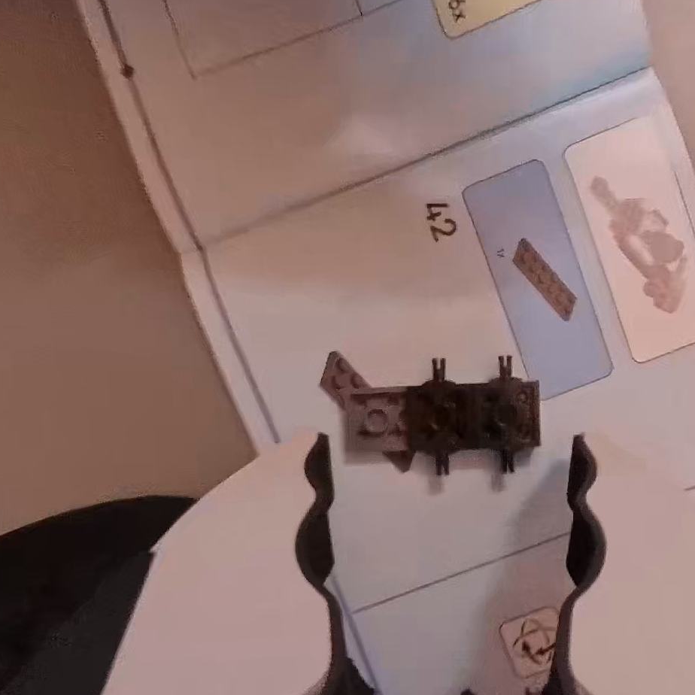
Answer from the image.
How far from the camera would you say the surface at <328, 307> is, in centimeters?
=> Approx. 16.4 cm
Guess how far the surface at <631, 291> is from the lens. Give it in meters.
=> Approx. 0.148 m
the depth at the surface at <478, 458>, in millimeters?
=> Approx. 150 mm
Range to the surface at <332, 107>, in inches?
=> Approx. 6.7 in
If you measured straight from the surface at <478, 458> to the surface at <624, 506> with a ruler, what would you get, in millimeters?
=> Approx. 59 mm
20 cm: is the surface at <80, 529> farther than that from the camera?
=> No
